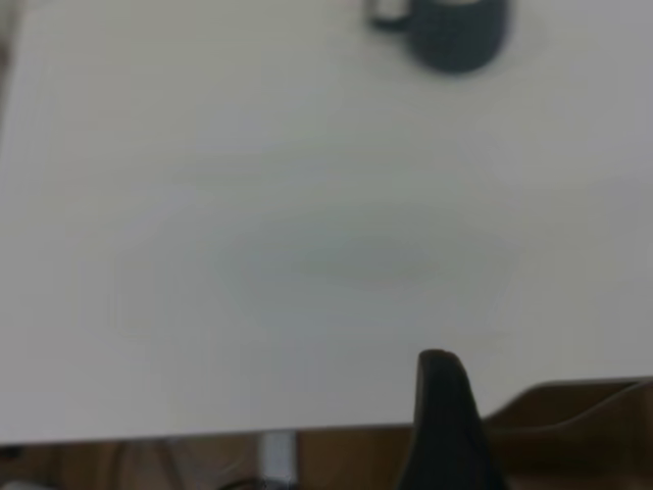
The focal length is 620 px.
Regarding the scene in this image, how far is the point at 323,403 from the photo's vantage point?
466 mm

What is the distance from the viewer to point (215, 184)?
0.545m

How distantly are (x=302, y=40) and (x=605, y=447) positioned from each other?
0.964 m

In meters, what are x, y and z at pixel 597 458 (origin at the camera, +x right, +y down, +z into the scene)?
(0.494, 0.387, 1.183)

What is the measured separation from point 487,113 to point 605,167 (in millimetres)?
108

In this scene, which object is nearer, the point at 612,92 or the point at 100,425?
the point at 100,425

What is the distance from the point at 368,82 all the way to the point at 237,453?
2.570 feet

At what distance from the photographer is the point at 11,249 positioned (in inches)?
21.17

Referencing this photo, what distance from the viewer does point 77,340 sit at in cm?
50.2

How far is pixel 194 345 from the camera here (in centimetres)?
49.1

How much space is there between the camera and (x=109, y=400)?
18.95 inches

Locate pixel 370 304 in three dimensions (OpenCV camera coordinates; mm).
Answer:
(29, 41, 491)

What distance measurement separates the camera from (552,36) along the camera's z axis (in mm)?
576

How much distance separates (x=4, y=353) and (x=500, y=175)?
0.428m

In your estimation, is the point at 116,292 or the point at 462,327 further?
the point at 116,292

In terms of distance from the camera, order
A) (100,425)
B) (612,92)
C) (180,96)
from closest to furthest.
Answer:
(100,425) < (612,92) < (180,96)

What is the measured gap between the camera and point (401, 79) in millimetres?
571

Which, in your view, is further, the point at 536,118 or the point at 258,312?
the point at 536,118

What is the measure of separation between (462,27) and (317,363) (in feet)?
0.977

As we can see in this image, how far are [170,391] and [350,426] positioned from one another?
140mm

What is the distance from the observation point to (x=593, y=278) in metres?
0.483

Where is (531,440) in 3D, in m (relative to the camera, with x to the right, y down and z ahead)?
(0.372, 0.355, 1.188)

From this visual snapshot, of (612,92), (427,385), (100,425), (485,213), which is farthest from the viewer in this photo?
(612,92)
